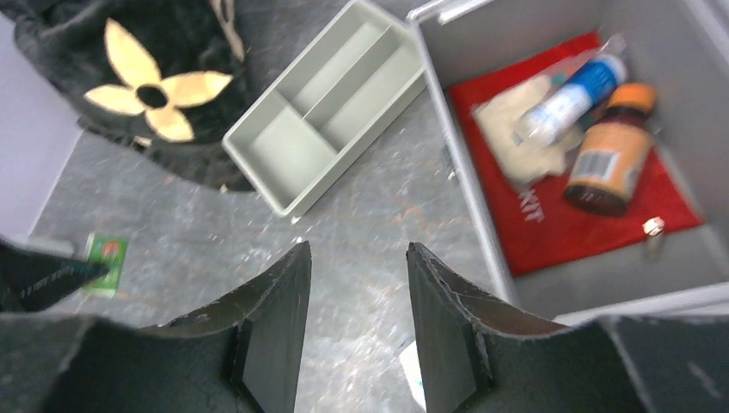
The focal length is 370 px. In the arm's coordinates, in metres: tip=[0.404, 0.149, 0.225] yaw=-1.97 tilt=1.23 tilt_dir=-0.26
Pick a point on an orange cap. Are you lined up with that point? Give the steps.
Orange cap: pixel (634, 95)
Where the gripper would land if lowered straight down: (448, 293)
Offset right in the image ~ 0.159 m
Offset up in the image ~ 0.138 m
Image right, in the arm's axes = (cos(yaw), sin(yaw)) = (cos(-1.97), sin(-1.97)) = (-0.389, -0.921)
Image up, in the arm's axes = (-sin(yaw), cos(yaw)) = (0.921, -0.389)
Move = offset right * image right + offset up * image up = 0.159 * (-0.389, -0.921) + 0.138 * (0.921, -0.389) = (0.065, -0.200) m
Target = tip + move = (0.404, 0.149) + (0.065, -0.200) = (0.469, -0.051) m
Length of the move = sqrt(0.065**2 + (-0.200)**2) = 0.210 m
Lined up (within 0.02 m)? 0.210 >= 0.02, so no
